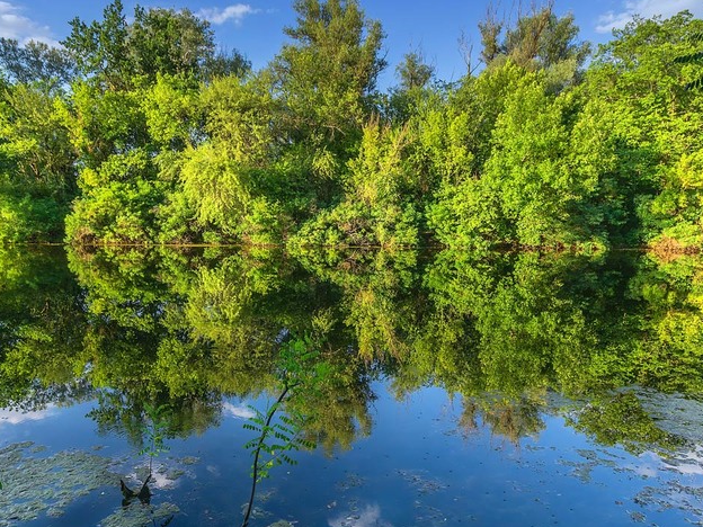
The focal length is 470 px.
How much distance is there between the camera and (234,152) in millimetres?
34056

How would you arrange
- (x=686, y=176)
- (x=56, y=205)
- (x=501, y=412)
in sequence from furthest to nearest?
(x=56, y=205), (x=686, y=176), (x=501, y=412)

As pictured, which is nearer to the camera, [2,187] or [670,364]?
[670,364]

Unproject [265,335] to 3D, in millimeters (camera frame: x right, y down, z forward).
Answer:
(-2668, 2195, 13895)

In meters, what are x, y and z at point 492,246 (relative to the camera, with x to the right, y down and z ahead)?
(10.27, -1.17, 35.81)

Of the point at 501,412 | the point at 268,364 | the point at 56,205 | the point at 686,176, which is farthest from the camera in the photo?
the point at 56,205

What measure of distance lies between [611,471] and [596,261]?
78.5 feet

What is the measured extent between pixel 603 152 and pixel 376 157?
1453cm

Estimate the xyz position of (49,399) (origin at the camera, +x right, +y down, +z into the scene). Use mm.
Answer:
(-6331, 2826, 8994)

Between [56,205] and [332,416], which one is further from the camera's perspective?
[56,205]

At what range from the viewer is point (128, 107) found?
3793cm

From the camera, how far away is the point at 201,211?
34.1 meters

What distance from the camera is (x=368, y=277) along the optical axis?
2409 cm

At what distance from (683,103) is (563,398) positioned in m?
30.7

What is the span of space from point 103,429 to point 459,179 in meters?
31.3

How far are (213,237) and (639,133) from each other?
99.9 ft

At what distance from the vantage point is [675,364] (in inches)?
488

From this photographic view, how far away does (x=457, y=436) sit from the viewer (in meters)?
8.47

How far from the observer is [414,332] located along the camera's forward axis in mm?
14645

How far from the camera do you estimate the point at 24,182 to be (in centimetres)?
3541

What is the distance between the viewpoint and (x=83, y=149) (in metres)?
36.9

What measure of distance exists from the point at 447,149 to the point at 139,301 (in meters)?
25.9

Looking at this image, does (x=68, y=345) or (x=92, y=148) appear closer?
(x=68, y=345)
